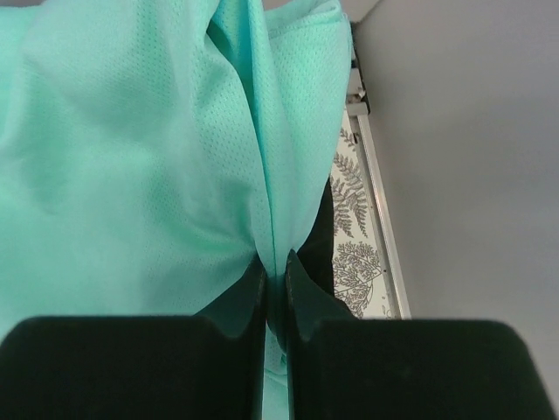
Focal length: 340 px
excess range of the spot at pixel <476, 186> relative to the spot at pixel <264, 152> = 4 inches
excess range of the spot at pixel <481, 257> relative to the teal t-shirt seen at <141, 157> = 3 inches
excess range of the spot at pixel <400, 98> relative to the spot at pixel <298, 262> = 5 inches
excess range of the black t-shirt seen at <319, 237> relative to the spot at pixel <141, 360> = 7 inches
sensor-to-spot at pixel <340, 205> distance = 10 inches
